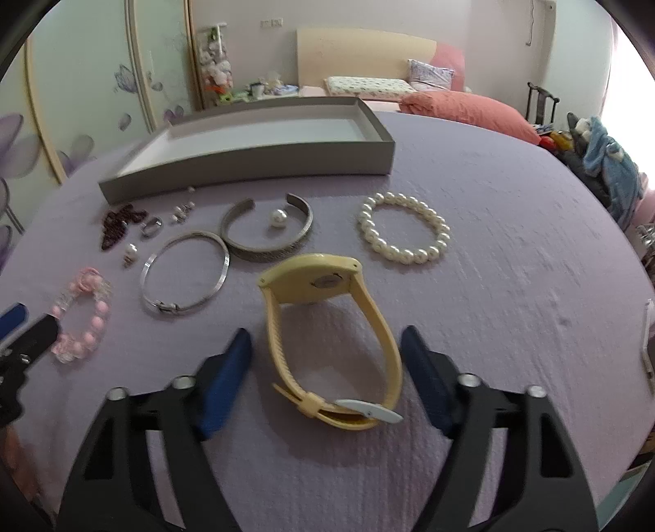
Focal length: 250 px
### need width of the cream wristwatch
Give it in mm.
50mm

### The cream wristwatch — depth, in mm?
110mm

### Checking: how far is the lilac cloth near (537, 292) from the shallow grey tray near (283, 137), in mm?
315mm

